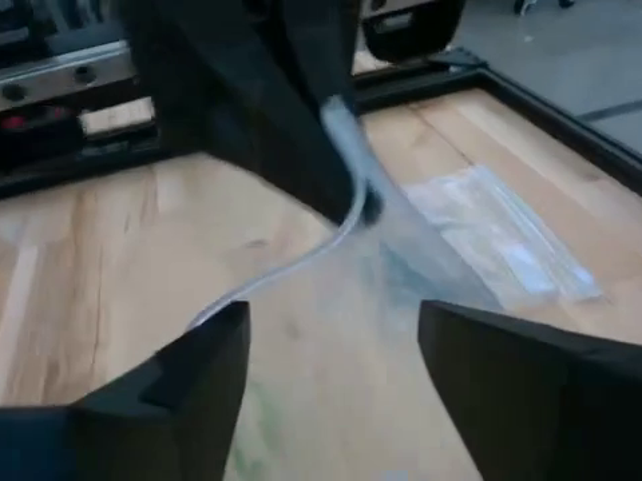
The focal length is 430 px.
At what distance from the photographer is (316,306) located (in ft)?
1.040

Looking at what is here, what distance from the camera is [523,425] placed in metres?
0.073

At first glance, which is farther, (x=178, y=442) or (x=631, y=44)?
(x=631, y=44)

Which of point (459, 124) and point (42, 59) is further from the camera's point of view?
point (459, 124)

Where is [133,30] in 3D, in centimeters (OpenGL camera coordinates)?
(-4.9, 5.5, -10.9)

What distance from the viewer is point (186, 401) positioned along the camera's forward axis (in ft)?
0.195

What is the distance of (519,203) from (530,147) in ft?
0.318

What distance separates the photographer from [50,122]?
14.2 centimetres

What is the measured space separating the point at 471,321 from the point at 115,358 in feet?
0.911

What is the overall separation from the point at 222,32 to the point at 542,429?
0.111 m

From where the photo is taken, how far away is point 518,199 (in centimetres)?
39.3

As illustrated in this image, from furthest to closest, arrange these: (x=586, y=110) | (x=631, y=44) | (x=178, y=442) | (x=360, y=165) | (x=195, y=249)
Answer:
(x=631, y=44) → (x=586, y=110) → (x=195, y=249) → (x=360, y=165) → (x=178, y=442)

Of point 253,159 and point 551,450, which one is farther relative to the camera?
point 253,159

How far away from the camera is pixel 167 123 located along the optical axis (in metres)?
0.135

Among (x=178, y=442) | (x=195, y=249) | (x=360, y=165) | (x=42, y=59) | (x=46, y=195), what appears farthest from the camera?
(x=46, y=195)

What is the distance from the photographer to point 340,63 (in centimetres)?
11.4

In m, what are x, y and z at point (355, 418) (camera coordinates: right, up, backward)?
(0.020, -0.105, -0.255)

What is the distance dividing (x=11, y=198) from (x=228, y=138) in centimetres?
44.0

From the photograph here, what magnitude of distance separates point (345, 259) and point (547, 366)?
0.926 feet

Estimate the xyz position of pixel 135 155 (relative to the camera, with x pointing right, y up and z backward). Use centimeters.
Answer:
(-20.5, 9.4, -46.6)

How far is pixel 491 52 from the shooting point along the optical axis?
2412 mm

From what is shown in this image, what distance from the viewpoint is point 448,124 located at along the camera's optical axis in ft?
1.628

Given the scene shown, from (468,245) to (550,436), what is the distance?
299mm
